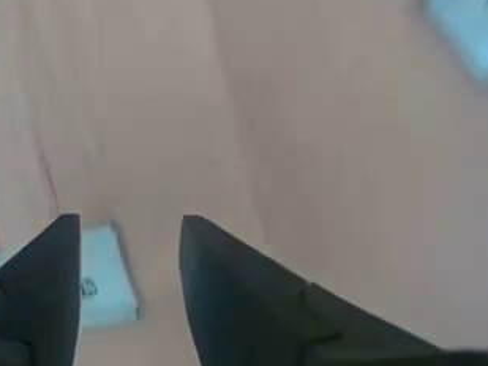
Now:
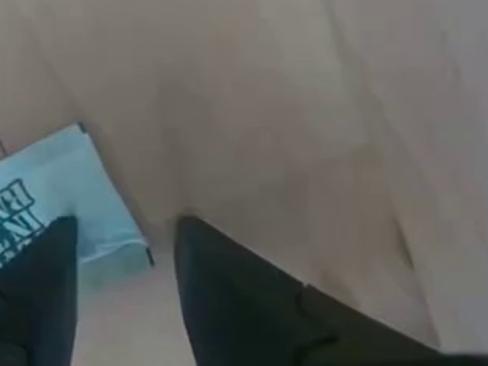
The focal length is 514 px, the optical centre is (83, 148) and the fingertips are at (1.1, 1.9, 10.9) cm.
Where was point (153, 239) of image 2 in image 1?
[142, 303]
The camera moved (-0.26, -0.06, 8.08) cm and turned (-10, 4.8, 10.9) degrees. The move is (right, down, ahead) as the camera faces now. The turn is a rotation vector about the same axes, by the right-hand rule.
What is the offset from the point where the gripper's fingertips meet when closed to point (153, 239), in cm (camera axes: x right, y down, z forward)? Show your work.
Same point in image 1: (142, 303)
Lens distortion: small
Without the rotation = (142, 303) rotated by (10, -4.8, -10.9) degrees = (116, 200)
Parallax in y = 200 - 239 = -39 px
Pixels from centre = 200 - 148 = 52 px
Depth = (focal length · move down - pixels from centre · move ahead) / parallax = (514 · (-0.06) - 52 · 8.08) / (-39) = (-30.84 - 420.16) / (-39) = -451 / (-39) = 11.6 cm
Right of the camera = (x - centre x) · depth / focal length = (153 - 83) · 11.6 / 514 = 1.6 cm
Down from the camera = (y - centre y) · depth / focal length = (239 - 148) · 11.6 / 514 = 2.1 cm
From the fingertips = (right, down, depth) - fingertips = (1.6, 2.1, 11.6) - (1.1, 1.9, 10.9) = (0.5, 0.2, 0.7) cm
Between the fingers? maybe
